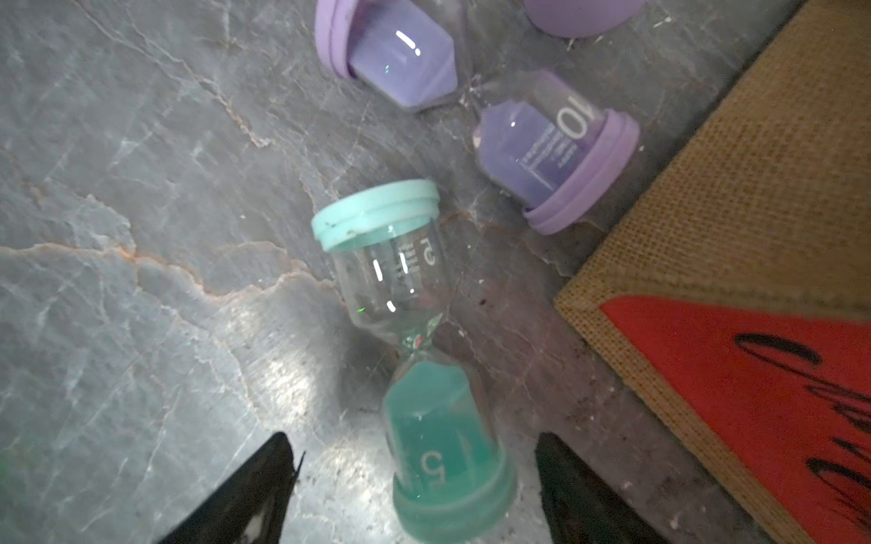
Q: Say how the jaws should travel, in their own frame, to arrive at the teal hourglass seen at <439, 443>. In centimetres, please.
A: Shift 0.5 centimeters right, 0.1 centimeters up and 0.0 centimeters forward.
